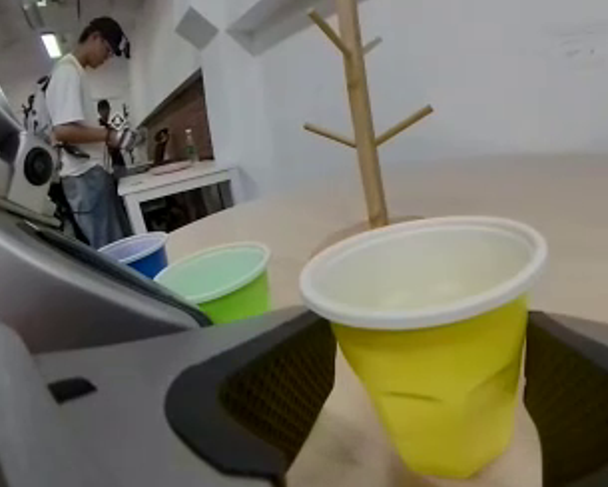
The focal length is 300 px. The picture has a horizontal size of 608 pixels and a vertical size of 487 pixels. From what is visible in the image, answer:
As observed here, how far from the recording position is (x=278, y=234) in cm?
47.1

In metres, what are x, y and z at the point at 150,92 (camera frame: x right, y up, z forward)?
(-2.138, 1.786, 3.756)

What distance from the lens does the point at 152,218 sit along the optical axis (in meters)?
3.153

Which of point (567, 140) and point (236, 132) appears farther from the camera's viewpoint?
point (236, 132)

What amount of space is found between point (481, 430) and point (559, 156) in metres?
0.712

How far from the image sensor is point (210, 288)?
224mm

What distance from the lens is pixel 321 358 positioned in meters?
0.117

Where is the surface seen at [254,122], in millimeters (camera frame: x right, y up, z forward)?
(-308, 651, 1671)

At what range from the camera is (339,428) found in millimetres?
160

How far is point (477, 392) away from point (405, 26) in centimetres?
100.2

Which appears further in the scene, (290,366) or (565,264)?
(565,264)

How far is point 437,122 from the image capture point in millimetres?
792

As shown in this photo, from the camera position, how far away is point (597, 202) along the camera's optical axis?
0.259 metres

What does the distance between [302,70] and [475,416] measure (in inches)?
55.98

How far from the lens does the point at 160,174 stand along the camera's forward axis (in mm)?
1757

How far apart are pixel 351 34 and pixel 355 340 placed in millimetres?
272

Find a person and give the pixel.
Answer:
(82, 122)

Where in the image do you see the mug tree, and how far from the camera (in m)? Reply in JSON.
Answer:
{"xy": [359, 88], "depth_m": 0.265}

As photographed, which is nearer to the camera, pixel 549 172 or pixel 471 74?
pixel 549 172
